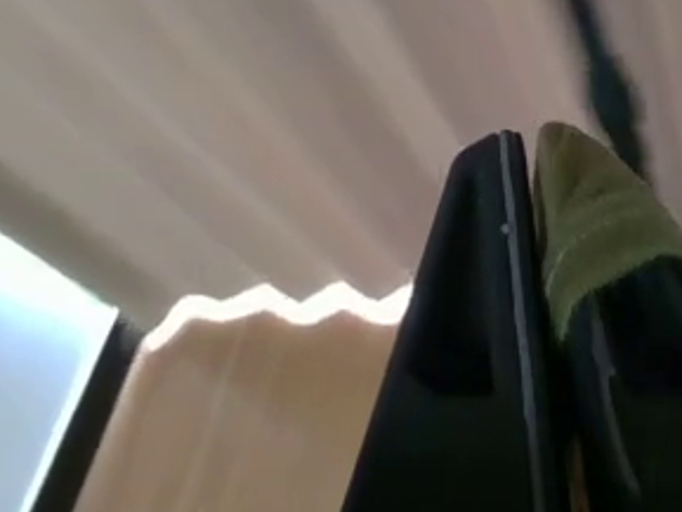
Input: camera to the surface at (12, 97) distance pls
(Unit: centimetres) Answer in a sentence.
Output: The camera is separated from the surface at (12, 97) by 124.7 centimetres.
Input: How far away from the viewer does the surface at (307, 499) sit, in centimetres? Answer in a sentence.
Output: The z-distance from the camera to the surface at (307, 499) is 138.3 centimetres.
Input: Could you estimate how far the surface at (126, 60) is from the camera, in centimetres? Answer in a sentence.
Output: Along the camera's viewing axis, the surface at (126, 60) is 109.6 centimetres out.
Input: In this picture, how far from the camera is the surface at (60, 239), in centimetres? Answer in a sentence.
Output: From the viewpoint of this photo, the surface at (60, 239) is 158.2 centimetres away.
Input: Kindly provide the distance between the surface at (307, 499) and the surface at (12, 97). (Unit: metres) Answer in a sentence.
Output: The distance of the surface at (307, 499) from the surface at (12, 97) is about 0.811 metres.
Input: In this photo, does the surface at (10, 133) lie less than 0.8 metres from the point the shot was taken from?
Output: No.
